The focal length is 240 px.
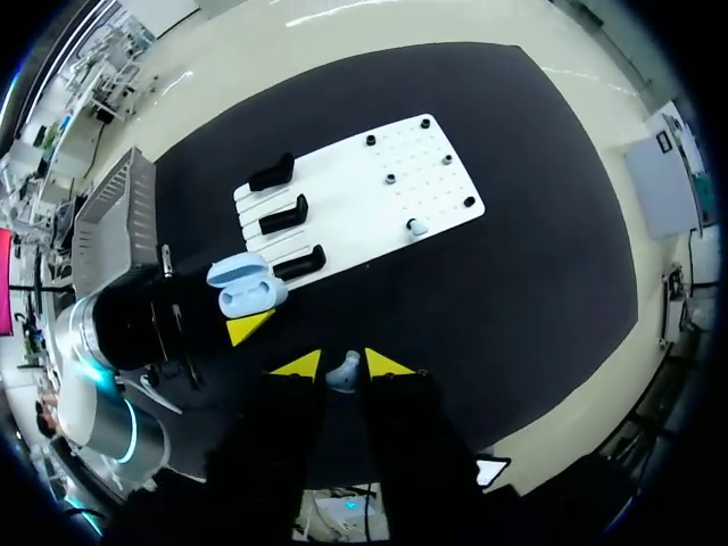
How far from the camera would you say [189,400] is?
29.3cm

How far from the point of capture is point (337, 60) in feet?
1.002

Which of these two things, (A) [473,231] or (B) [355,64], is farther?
(B) [355,64]

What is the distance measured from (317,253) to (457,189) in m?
0.185

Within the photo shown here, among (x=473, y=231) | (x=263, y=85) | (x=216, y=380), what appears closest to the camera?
(x=473, y=231)

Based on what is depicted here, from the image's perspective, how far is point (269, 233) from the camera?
27.0 centimetres

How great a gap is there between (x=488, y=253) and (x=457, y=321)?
92mm

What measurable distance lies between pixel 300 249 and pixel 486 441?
38.6 centimetres

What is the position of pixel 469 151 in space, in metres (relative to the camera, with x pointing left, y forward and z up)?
(-0.160, 0.271, 0.154)

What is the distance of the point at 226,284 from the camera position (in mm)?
158

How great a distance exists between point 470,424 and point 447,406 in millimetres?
55

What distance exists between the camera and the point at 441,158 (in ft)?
0.884

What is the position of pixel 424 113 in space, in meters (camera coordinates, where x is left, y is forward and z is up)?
(-0.106, 0.281, 0.217)

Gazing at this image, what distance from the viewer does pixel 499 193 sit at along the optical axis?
0.264 m

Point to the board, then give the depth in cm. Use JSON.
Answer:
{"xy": [375, 171], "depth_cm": 27.8}

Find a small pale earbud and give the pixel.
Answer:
[342,373]

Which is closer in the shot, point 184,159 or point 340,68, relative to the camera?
point 340,68

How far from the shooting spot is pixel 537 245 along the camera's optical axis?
0.833 feet

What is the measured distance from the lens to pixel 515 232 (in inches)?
10.19
